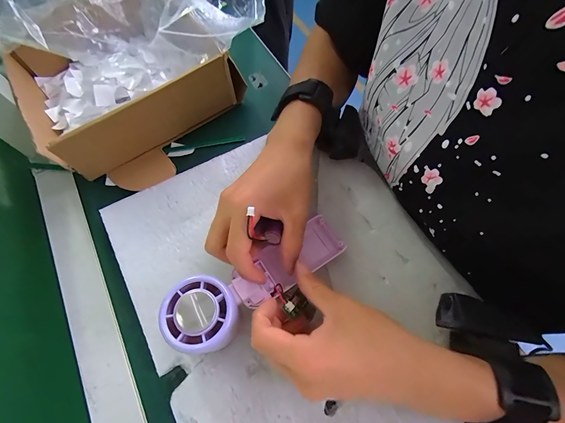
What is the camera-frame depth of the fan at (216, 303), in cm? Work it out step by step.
Edge pixels: (166, 342), (322, 217)
Real size across the view ≈ 17.0 cm
Size in the image = √((322 − 166)² + (342 − 217)²) = 200 px
Focal length ≈ 280 px
Depth = focal length × real size / size in the image = 280 × 17.0 / 200 = 23.8 cm
